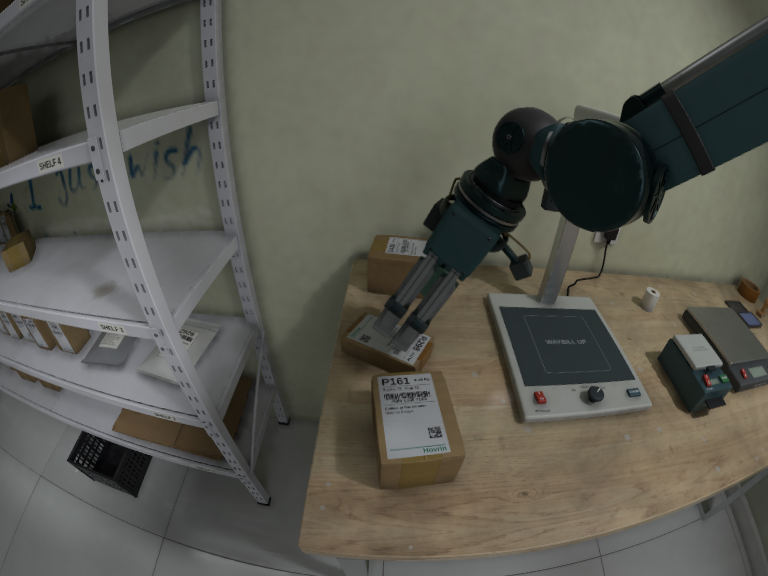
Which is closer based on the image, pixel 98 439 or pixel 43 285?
pixel 43 285

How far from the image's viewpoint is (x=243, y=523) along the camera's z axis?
38.28 inches

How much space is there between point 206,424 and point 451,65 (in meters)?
0.99

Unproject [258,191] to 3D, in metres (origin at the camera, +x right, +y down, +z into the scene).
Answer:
(-0.315, -0.242, 0.811)

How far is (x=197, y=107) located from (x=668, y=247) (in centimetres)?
132.4

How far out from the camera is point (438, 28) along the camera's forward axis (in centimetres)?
57.9

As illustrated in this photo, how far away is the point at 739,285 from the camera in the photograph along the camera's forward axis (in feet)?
2.75

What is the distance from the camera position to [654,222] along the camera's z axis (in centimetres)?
79.1

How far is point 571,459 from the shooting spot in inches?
17.22

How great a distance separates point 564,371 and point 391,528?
0.40 metres

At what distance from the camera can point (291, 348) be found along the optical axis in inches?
44.20

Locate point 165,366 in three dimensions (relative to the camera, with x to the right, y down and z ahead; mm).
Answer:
(-616, 221, 829)

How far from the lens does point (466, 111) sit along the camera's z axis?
26.89 inches

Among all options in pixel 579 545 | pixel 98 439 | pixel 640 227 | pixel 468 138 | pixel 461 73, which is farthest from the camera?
pixel 98 439

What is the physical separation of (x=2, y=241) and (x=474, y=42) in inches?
76.76

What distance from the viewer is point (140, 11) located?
49.9cm

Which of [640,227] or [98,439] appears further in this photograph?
[98,439]

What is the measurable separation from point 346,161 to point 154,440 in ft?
3.56

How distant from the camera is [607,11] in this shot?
19.49 inches

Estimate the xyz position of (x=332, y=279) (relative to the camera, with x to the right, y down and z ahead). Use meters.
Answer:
(-0.143, -0.024, 0.956)

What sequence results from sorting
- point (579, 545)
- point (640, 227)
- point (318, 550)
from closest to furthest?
point (318, 550) < point (640, 227) < point (579, 545)

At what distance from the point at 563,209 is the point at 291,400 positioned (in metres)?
1.26
